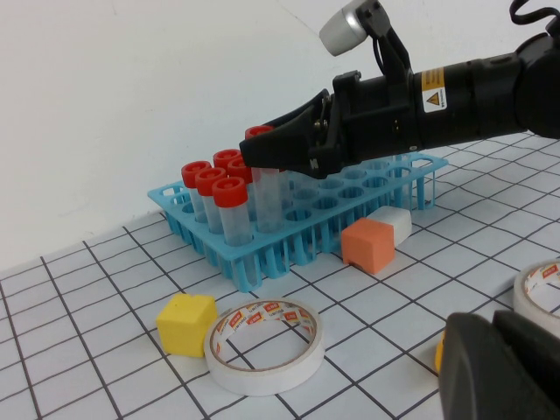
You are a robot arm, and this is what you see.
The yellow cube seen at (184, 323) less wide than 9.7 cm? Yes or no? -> yes
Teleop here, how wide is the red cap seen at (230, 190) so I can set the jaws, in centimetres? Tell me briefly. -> Around 2.7 cm, I'd say.
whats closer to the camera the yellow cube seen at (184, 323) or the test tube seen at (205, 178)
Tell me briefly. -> Closer: the yellow cube
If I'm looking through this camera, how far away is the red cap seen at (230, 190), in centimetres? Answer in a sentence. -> I'd say 44.5 cm.
